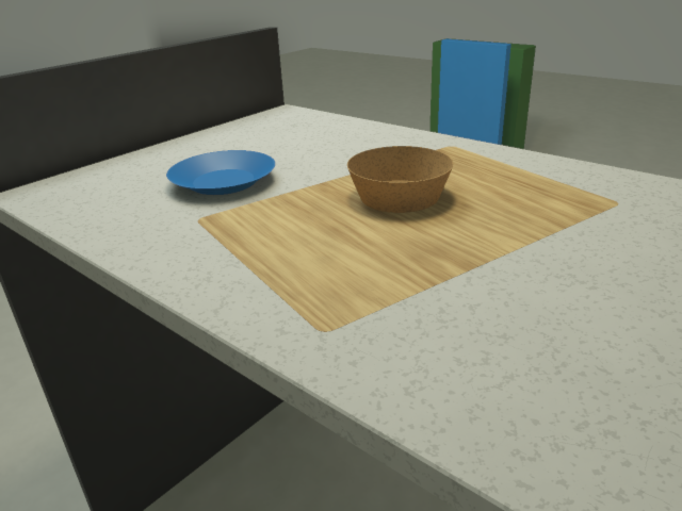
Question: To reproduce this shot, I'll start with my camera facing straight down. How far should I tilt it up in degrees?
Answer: 61

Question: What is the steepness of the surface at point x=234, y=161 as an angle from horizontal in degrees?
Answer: 31

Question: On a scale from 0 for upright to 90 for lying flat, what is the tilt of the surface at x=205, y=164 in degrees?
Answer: 59

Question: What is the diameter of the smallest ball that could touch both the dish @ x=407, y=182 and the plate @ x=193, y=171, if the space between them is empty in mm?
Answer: 119

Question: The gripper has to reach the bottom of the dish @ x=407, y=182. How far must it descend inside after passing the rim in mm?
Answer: 45

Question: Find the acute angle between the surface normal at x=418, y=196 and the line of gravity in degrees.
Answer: 70

